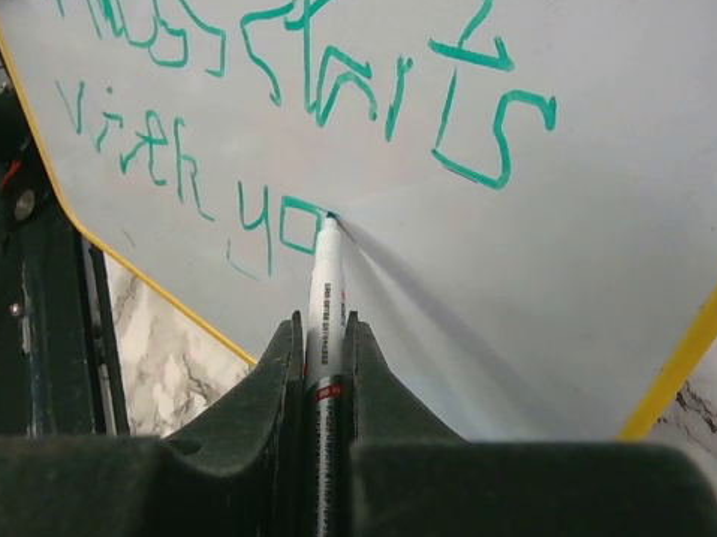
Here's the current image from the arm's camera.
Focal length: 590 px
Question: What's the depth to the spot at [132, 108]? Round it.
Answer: 25 centimetres

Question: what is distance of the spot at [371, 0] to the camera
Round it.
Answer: 15 centimetres

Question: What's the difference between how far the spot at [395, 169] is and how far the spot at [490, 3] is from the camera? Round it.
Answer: 4 centimetres

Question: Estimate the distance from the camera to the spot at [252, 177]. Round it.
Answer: 22 centimetres

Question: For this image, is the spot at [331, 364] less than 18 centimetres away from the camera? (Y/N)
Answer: Y

